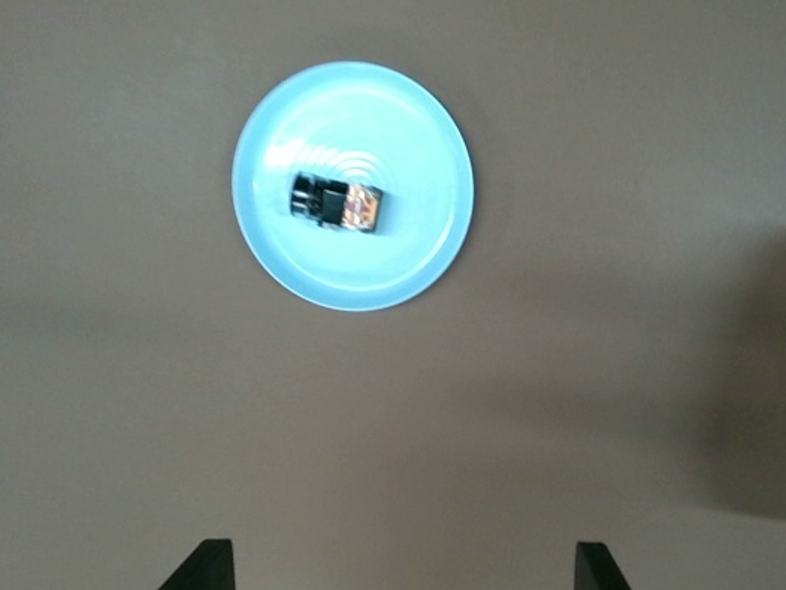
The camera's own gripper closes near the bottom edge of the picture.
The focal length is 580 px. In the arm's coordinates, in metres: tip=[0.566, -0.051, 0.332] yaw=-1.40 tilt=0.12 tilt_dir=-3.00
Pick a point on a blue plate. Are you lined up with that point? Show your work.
Blue plate: at (354, 123)
Going straight down, the gripper lands at: (430, 346)
Gap right in the picture: about -0.053 m
Gap up in the picture: about 0.180 m
Picture right, in the arm's axes = (cos(yaw), sin(yaw)) = (cos(-1.40), sin(-1.40)) = (0.170, -0.985)
Picture up, in the arm's axes = (-sin(yaw), cos(yaw)) = (0.985, 0.170)
Move = gap right * picture right + gap up * picture up = -0.053 * (0.170, -0.985) + 0.180 * (0.985, 0.170) = (0.168, 0.083) m
Target = tip + move = (0.566, -0.051) + (0.168, 0.083) = (0.734, 0.032) m
Distance to move = sqrt(0.168^2 + 0.083^2) = 0.187 m
Lined up (within 0.02 m)? 0.187 >= 0.02, so no
